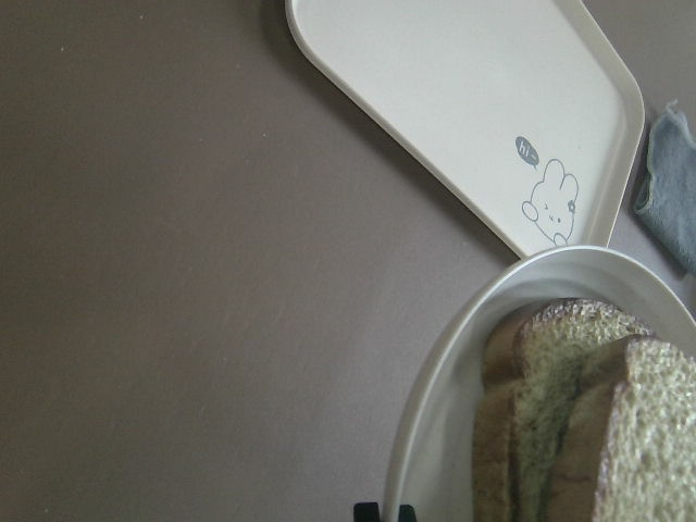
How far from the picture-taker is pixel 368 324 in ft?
0.966

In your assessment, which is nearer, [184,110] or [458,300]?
[184,110]

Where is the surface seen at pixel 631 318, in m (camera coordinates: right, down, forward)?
(0.109, 0.021, 0.195)

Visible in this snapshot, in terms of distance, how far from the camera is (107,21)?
229mm

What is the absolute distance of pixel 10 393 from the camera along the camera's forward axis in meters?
0.201

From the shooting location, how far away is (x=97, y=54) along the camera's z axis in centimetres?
22.6

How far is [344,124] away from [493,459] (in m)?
0.201

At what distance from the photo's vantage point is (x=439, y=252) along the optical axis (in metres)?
0.328

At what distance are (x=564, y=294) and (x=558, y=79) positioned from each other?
261 mm

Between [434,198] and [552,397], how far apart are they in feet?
0.596

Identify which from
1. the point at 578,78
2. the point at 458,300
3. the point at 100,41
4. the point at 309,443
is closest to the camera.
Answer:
the point at 100,41

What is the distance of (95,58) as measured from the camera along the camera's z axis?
225 millimetres

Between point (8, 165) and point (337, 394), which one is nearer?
point (8, 165)

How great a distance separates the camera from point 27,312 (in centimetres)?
20.6

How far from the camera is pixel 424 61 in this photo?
329 millimetres

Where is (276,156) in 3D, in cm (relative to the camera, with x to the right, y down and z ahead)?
(-3.8, -5.8, 27.0)

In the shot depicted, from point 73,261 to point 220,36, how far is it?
0.436ft

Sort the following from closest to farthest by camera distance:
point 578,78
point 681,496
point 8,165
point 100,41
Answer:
1. point 681,496
2. point 8,165
3. point 100,41
4. point 578,78

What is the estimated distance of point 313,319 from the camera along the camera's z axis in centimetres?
27.6

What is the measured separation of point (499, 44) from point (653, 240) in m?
0.244

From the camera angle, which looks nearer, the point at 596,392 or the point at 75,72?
the point at 596,392

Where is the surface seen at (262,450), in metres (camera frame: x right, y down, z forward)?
(-0.043, 0.094, 0.256)

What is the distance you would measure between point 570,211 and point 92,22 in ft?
1.136
